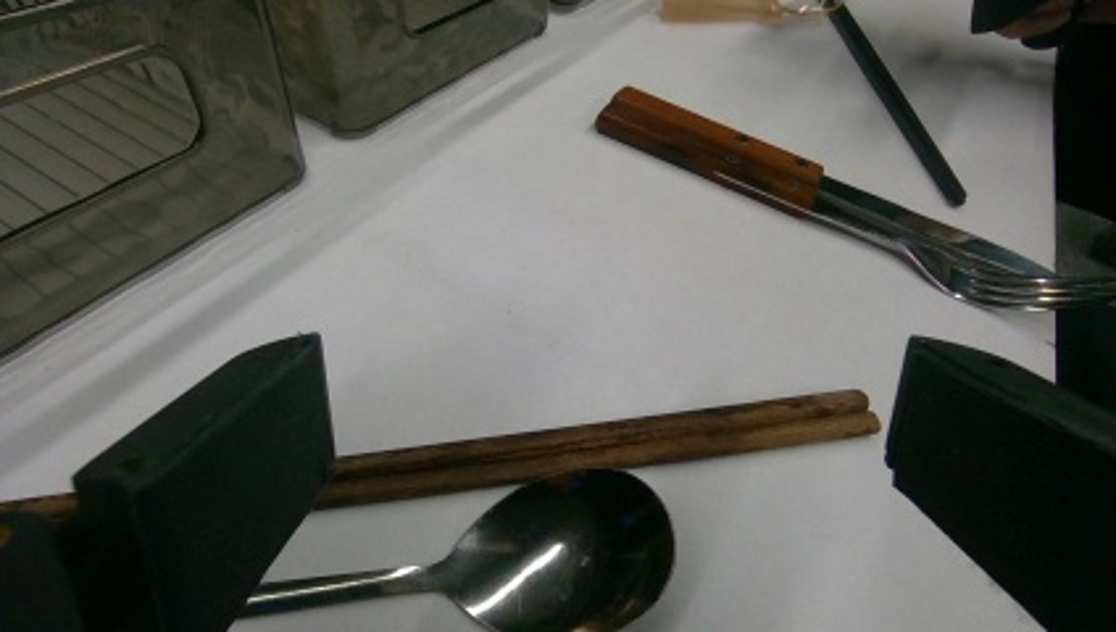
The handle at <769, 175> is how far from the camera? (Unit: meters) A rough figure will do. The handle at <769, 175> sits about 0.23m away.
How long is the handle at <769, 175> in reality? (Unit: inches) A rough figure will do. close to 4in
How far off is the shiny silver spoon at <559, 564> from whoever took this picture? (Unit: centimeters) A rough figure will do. About 13cm.
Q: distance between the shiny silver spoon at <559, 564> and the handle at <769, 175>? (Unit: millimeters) My estimate is 179mm.
